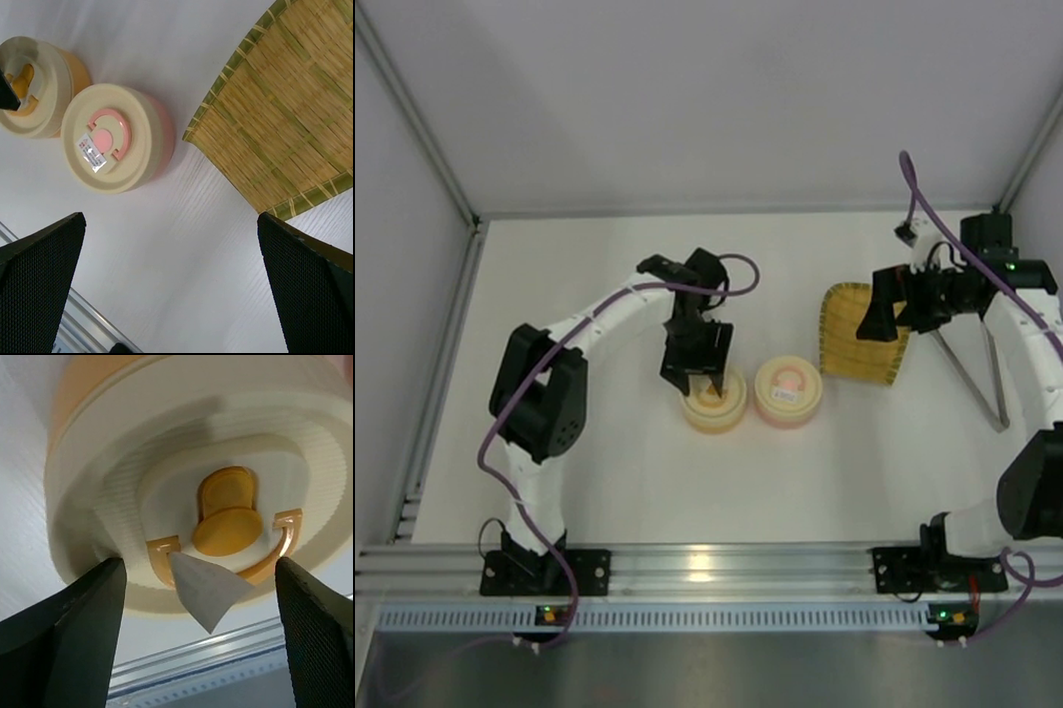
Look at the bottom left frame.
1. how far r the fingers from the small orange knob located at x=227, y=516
roughly 3.1 centimetres
